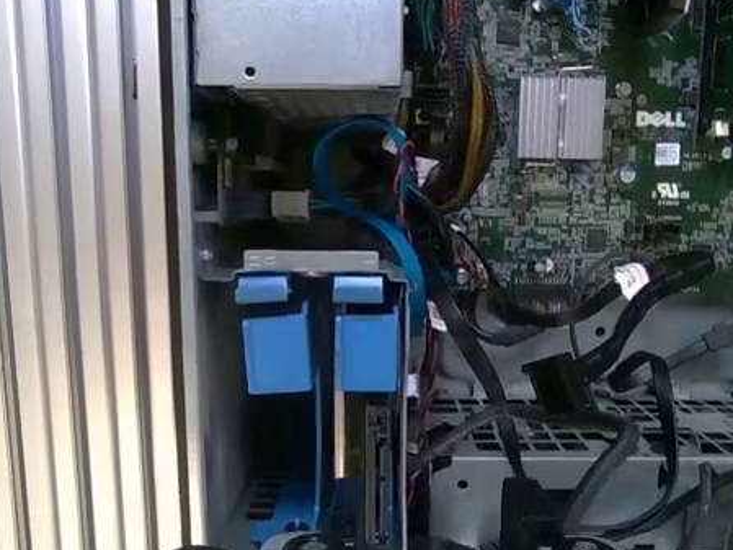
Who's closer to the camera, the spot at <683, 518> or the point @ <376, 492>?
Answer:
point @ <376, 492>
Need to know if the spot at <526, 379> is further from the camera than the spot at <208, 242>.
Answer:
yep
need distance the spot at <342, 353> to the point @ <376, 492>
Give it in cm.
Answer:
5.4
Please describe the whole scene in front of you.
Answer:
I'm looking into an open computer case, with a ridged, light-coloured metal surface running along the left side. A silver metal box sits near the top, and below it is a bay with blue plastic tabs. On the right are a green Dell circuit board with a finned heatsink and a tangle of black cables over a metal panel with slots.
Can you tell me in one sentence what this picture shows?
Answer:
It shows the inside of an opened Dell computer, with a green circuit board, bundles of cables and a metal bay with blue plastic parts.
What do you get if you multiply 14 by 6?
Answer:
14 times 6 is 84.
